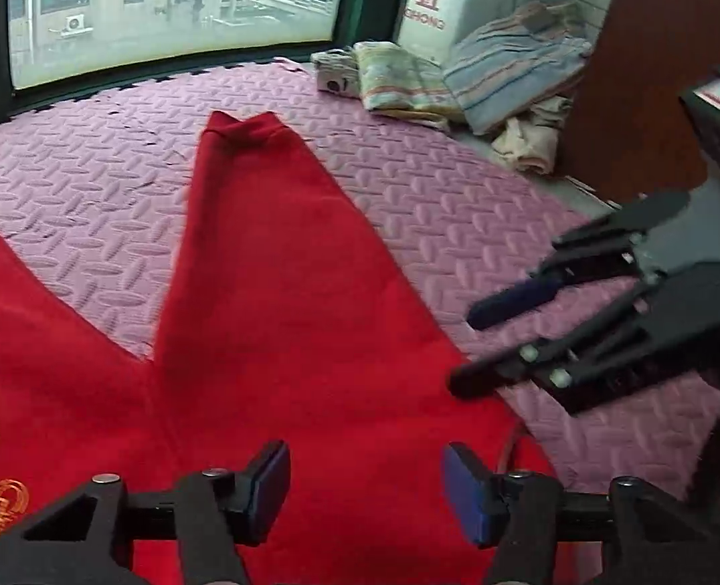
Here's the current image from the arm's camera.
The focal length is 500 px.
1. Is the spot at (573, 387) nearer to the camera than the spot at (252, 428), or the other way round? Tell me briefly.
That's the spot at (573, 387).
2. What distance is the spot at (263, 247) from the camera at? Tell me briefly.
It's 12.7 inches away.
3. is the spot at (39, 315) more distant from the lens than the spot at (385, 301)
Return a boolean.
false
